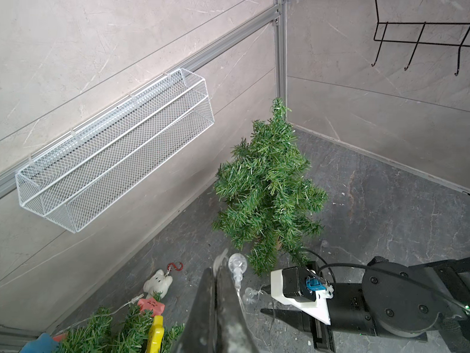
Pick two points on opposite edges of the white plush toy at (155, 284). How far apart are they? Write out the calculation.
Actual size: about 6.5 cm
Edges: (148, 279), (166, 292)
Apparent size = sqrt((166 - 148)^2 + (292 - 279)^2) = 22 px
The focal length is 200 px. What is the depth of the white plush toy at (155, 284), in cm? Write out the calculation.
Distance from the camera = focal length * actual size / apparent size = 200 * 6.5 / 22 = 59.1 cm
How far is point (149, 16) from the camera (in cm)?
46.0
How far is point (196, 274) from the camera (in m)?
0.60
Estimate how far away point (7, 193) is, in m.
0.43
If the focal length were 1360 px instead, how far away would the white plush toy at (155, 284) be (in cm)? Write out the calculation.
Distance from the camera = focal length * actual size / apparent size = 1360 * 6.5 / 22 = 401.8 cm
